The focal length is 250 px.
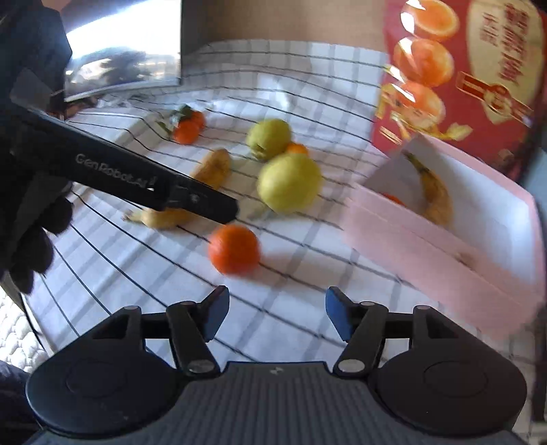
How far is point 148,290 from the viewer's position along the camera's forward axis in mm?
208

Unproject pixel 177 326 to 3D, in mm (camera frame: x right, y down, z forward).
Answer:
(-32, 31, 75)

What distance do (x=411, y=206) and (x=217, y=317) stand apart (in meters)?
0.248

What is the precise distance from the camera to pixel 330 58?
0.387 m

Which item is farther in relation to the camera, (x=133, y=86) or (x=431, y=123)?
(x=133, y=86)

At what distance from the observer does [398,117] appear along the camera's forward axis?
32.1 cm

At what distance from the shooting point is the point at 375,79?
37.1 cm

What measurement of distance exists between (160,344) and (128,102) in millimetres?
693

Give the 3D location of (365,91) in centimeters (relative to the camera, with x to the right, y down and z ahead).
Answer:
(16.5, -25.1, 39.5)

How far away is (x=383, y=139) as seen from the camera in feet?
1.204

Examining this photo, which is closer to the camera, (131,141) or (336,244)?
(336,244)

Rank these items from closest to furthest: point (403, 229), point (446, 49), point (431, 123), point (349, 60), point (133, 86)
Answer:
point (403, 229) → point (446, 49) → point (431, 123) → point (349, 60) → point (133, 86)

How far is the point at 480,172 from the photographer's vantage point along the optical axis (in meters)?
0.252

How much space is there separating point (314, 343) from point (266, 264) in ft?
0.276

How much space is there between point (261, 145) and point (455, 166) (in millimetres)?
268

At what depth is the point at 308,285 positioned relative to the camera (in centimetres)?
21.3

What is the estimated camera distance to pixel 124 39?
1.317 feet
